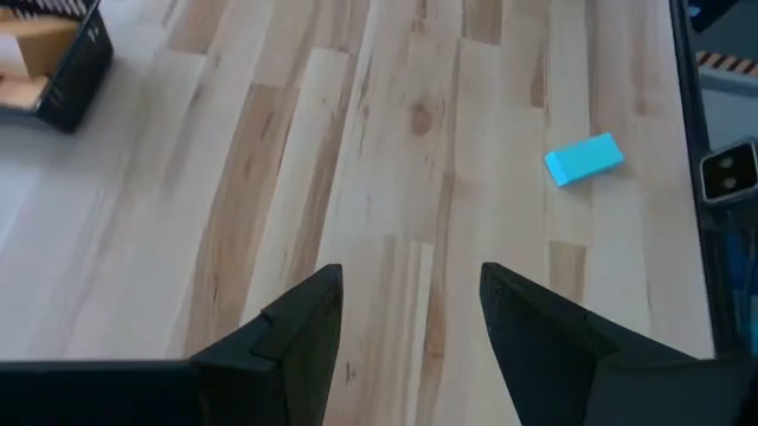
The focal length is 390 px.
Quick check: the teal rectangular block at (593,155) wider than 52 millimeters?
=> no
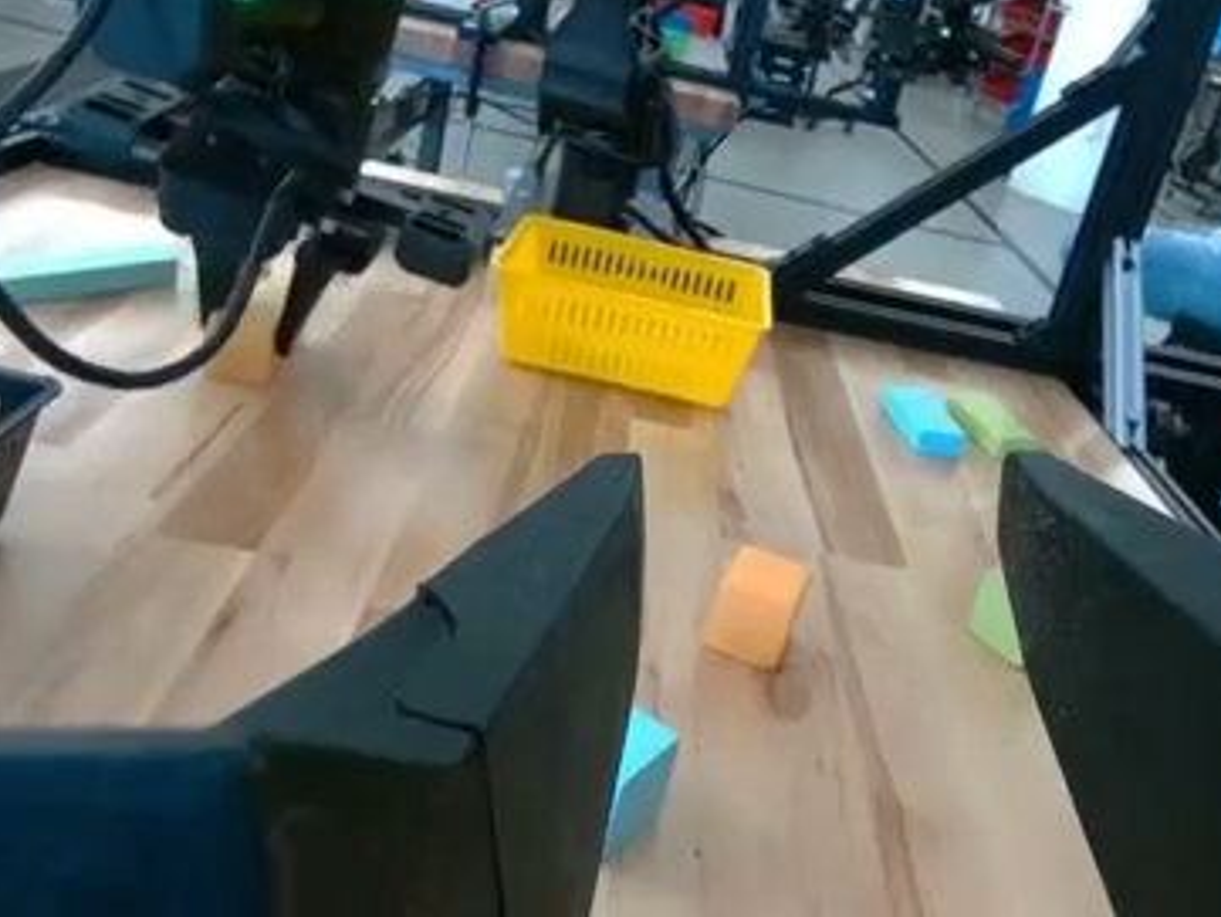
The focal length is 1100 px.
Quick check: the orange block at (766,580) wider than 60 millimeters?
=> no
